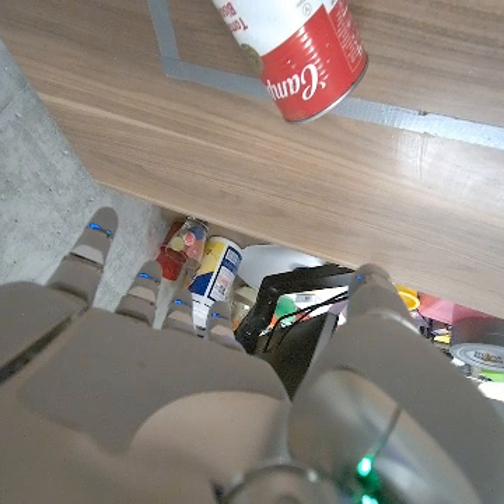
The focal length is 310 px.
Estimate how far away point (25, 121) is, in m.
0.421
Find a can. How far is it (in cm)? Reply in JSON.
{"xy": [217, 268], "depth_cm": 78.7}
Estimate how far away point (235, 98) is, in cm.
30.4
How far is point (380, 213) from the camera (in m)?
0.357
